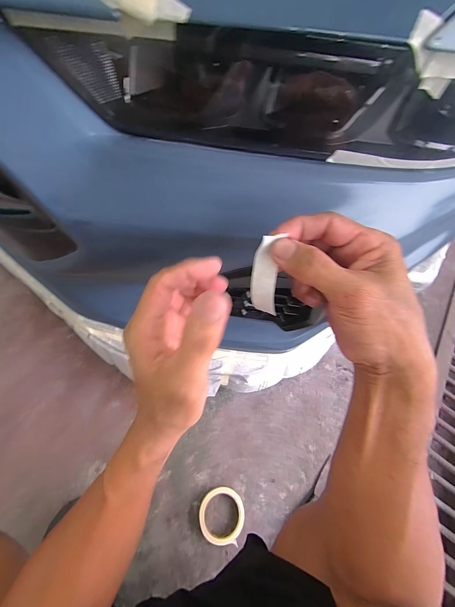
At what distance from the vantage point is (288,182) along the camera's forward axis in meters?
0.260

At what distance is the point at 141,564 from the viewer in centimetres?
54.6

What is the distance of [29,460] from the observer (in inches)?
23.99

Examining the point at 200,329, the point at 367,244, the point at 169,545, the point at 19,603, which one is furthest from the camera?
the point at 169,545

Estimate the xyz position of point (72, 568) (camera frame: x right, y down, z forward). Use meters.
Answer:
(-0.124, 0.212, 0.212)

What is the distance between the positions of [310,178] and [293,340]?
0.368m

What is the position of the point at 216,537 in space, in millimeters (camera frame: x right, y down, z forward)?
(-23, 502, 569)

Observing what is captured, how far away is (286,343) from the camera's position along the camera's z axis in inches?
22.22

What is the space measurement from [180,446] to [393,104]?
717mm

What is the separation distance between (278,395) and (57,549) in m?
0.592

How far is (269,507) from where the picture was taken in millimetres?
624

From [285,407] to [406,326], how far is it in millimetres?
611

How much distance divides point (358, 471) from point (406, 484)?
0.116 ft

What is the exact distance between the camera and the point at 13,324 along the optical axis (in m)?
0.739

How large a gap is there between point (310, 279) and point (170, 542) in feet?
2.214

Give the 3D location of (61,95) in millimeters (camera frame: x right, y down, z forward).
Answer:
(-137, -171, 218)

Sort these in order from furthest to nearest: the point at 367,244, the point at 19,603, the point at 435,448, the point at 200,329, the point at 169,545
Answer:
the point at 435,448, the point at 169,545, the point at 19,603, the point at 367,244, the point at 200,329

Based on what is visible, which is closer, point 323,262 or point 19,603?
point 323,262

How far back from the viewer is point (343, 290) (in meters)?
0.175

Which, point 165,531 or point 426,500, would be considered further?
point 165,531

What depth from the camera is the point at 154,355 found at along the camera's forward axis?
0.620ft

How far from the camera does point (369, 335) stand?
0.596 feet

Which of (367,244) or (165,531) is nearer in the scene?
(367,244)
